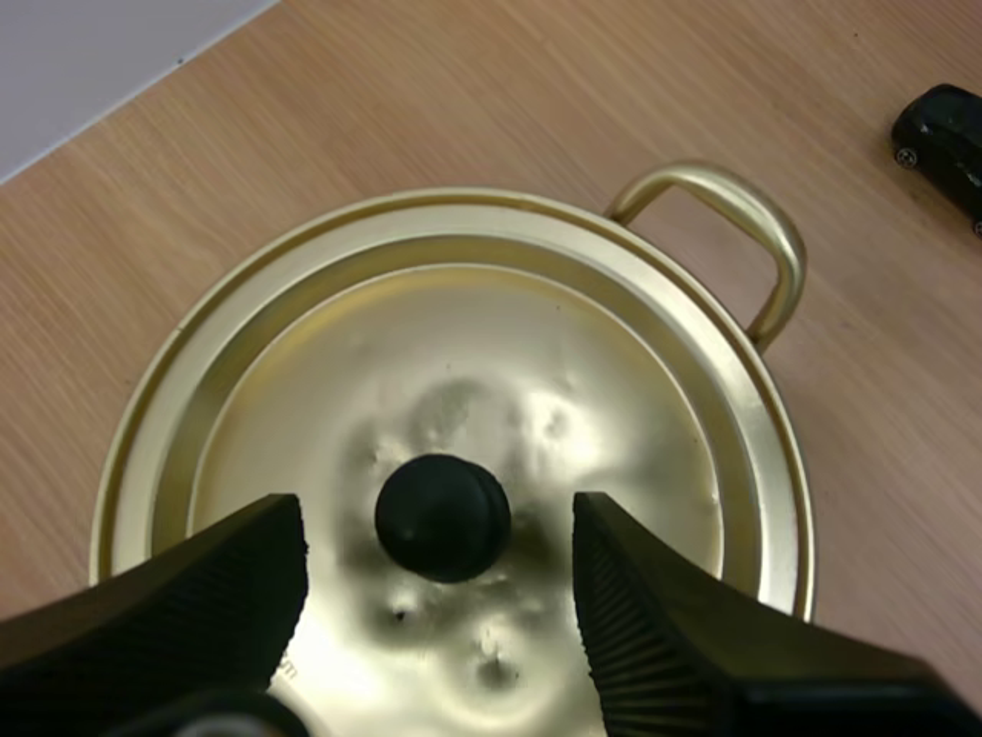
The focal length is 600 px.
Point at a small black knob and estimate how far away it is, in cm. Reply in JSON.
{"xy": [441, 510], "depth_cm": 11.8}
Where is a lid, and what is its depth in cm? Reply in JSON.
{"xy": [507, 333], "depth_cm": 15.7}
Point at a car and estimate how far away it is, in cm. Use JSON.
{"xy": [936, 134], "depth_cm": 22.9}
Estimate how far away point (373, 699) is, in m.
0.136
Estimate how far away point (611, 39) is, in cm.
26.1
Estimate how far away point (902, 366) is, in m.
0.226
